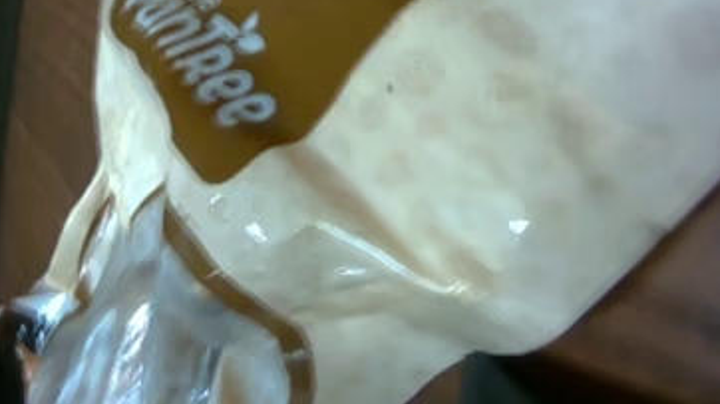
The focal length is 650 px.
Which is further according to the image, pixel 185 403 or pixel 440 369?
pixel 185 403

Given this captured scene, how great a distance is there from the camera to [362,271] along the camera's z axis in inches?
4.66

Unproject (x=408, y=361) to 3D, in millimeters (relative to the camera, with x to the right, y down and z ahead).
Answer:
(8, 29, 124)

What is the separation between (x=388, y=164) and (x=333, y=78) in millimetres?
19

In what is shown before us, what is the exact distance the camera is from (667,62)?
84mm

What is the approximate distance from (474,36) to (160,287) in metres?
0.090

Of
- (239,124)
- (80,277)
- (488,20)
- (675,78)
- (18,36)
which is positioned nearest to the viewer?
(675,78)

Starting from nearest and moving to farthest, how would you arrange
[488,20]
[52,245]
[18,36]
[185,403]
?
[488,20] < [185,403] < [52,245] < [18,36]

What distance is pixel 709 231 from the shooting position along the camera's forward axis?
0.082 metres

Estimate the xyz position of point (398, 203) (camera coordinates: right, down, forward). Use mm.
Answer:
(6, 0, 114)

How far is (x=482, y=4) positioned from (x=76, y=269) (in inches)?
5.92

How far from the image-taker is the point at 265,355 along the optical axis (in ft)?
0.452

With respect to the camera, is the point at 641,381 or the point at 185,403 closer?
the point at 641,381

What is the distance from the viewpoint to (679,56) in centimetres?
8.3

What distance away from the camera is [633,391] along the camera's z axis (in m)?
0.090

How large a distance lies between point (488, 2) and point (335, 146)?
0.036m

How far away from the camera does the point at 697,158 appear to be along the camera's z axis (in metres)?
0.082

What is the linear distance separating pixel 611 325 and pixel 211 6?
9.5 cm

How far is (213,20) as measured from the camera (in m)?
0.131

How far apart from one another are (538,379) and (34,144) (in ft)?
0.805

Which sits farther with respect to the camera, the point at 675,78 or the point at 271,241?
the point at 271,241

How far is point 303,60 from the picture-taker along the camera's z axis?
12.1 cm

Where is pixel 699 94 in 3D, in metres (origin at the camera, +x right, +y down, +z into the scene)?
(0.039, -0.013, 0.081)
